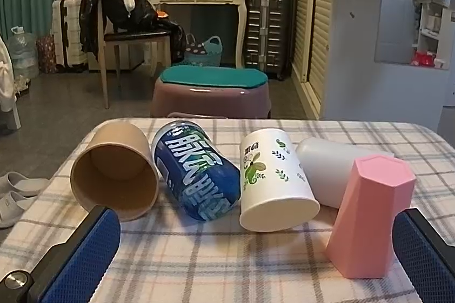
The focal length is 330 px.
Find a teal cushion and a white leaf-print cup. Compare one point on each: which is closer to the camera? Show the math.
Teal cushion: pixel (213, 77), depth: about 93.0 cm
White leaf-print cup: pixel (275, 184), depth: about 27.1 cm
Depths: 27.1 < 93.0
Closer to the camera: white leaf-print cup
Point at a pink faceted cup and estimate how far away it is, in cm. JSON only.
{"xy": [369, 215], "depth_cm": 23.4}
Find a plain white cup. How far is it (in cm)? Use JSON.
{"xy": [325, 170], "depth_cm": 32.0}
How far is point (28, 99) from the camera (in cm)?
197.3
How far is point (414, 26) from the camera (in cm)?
149.7
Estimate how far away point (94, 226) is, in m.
0.093
